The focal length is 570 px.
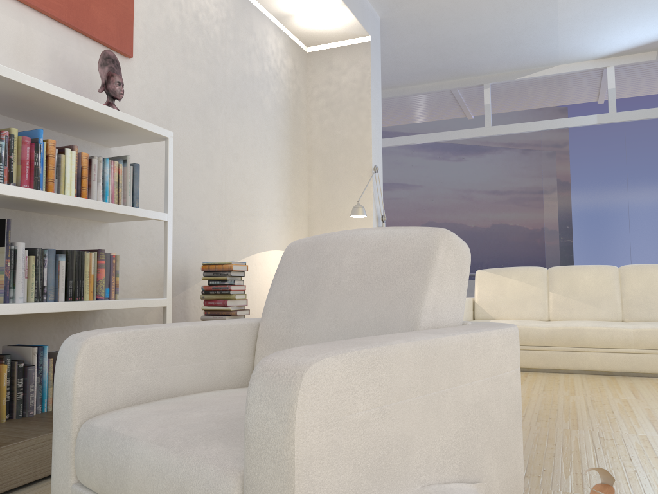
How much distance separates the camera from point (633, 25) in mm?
6393

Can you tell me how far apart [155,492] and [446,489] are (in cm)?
58

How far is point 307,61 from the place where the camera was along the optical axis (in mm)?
6070

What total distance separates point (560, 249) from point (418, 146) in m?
6.16

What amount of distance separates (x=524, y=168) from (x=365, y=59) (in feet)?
30.1

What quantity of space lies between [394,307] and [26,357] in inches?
68.2

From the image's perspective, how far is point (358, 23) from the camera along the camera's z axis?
5.54 m

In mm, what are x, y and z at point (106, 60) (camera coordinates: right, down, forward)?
(-1185, -990, 3033)

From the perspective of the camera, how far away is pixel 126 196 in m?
2.93

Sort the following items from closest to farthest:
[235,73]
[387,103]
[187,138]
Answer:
[187,138]
[235,73]
[387,103]

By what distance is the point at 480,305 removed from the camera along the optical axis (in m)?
5.22

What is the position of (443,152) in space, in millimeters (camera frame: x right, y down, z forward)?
(2660, -2198, 13213)

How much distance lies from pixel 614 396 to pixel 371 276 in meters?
2.65

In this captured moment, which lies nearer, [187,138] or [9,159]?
[9,159]

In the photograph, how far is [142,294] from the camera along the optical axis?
11.7 feet

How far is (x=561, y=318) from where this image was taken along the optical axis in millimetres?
4935

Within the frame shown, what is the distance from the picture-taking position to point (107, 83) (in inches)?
119

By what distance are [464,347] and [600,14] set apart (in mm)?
6152

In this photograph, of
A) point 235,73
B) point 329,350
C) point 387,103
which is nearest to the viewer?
point 329,350

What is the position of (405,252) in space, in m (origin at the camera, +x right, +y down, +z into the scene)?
(0.21, 0.01, 1.55)

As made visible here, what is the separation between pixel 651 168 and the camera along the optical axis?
23.2 feet

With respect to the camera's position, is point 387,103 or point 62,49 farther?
point 387,103

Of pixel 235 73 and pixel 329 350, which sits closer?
pixel 329 350
